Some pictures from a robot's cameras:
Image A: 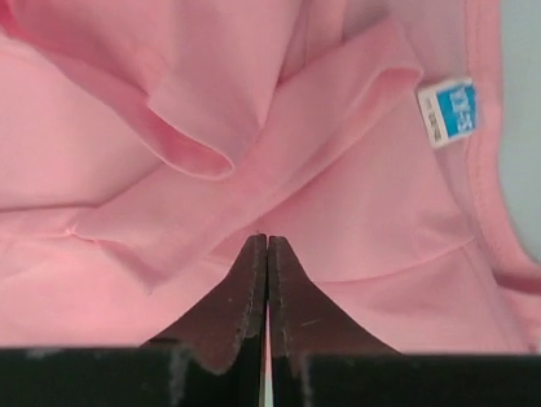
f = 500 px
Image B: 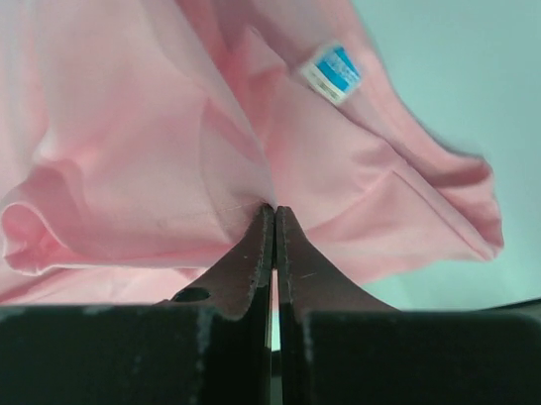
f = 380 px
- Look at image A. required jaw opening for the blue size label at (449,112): 2.1 cm
